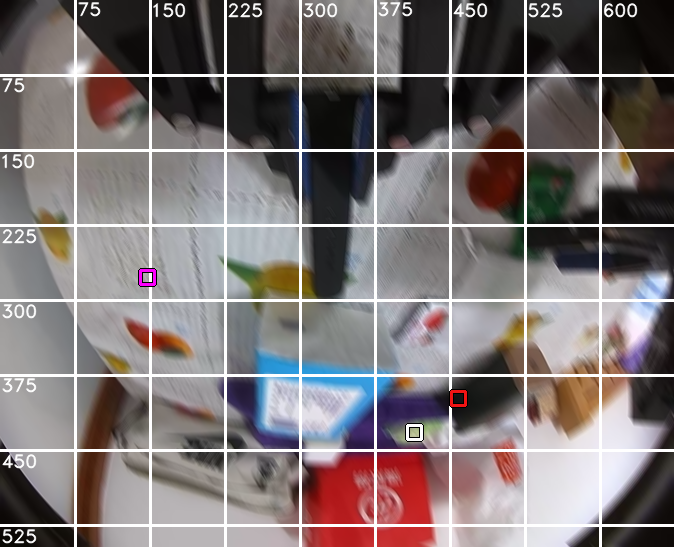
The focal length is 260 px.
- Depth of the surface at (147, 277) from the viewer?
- 16.8 centimeters.
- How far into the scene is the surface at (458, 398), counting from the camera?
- 28.3 centimeters.
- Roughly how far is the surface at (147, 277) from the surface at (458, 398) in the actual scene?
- 37.7 centimeters.
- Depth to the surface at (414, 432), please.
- 29.4 centimeters.
